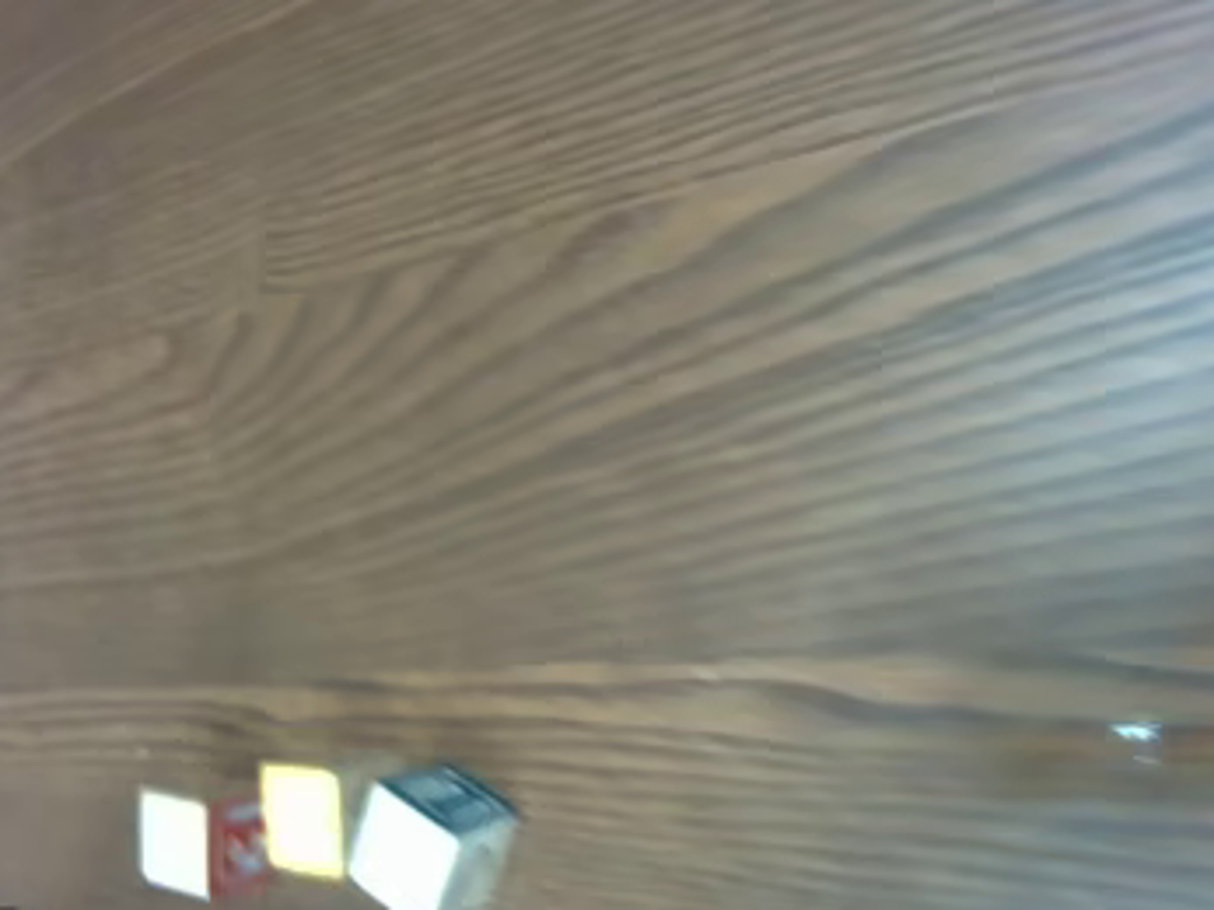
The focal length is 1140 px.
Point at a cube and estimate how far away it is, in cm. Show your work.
Location: (435, 831)
Edges: (367, 795), (490, 888)
Span in the image = √((490 - 367)² + (888 - 795)²) = 154 px
Physical span ≈ 4.4 cm
Distance = focal length · physical span / span in the image = 1140 · 4.4 / 154 = 32.6 cm
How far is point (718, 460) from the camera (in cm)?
28.7
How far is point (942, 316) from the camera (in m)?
0.257
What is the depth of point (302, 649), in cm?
36.4
